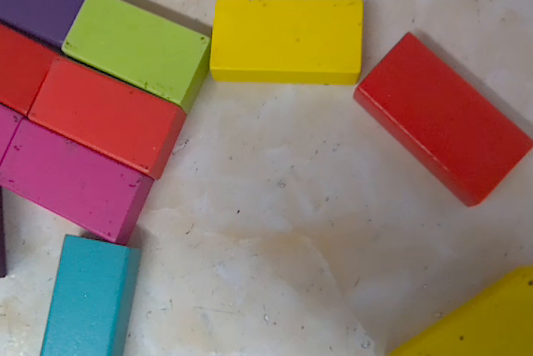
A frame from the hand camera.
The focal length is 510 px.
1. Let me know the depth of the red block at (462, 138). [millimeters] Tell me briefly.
190 mm from the camera.
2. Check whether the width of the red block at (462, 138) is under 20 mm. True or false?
False
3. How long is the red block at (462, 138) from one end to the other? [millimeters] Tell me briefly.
61 mm end to end.
